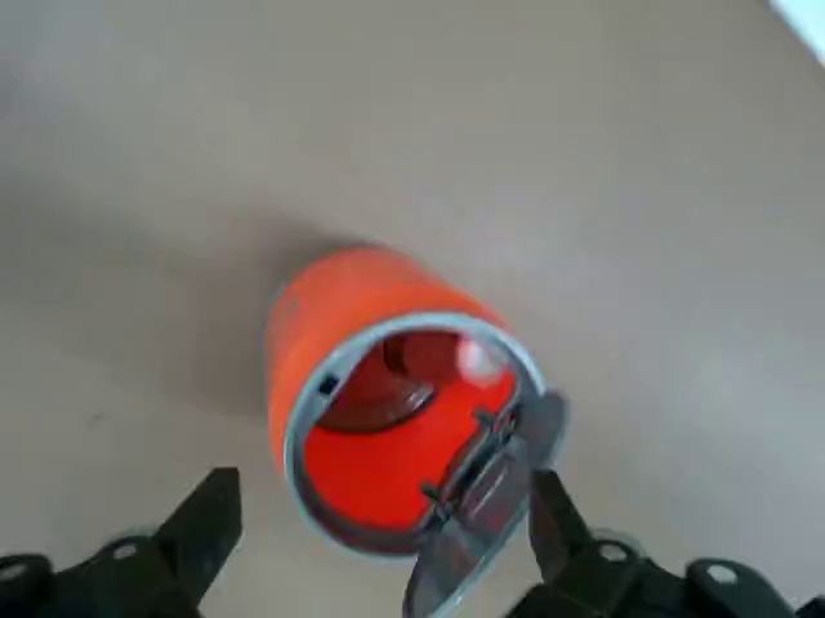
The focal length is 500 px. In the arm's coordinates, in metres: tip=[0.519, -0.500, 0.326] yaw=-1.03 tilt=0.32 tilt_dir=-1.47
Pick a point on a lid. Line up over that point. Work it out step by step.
Lid: pixel (482, 501)
Spot straight below the gripper: (343, 367)
Error right in the picture ≈ 0.062 m
Error up in the picture ≈ -0.066 m
Picture right, in the arm's axes = (cos(yaw), sin(yaw)) = (cos(-1.03), sin(-1.03)) = (0.515, -0.857)
Picture up, in the arm's axes = (-sin(yaw), cos(yaw)) = (0.857, 0.515)
Move = error right * picture right + error up * picture up = 0.062 * (0.515, -0.857) + (-0.066) * (0.857, 0.515) = (-0.025, -0.087) m
New position = tip + move = (0.519, -0.500) + (-0.025, -0.087) = (0.494, -0.587) m
Distance to move = sqrt((-0.025)^2 + (-0.087)^2) = 0.091 m
Lined up before the move (within 0.02 m)? 0.091 >= 0.02, so no
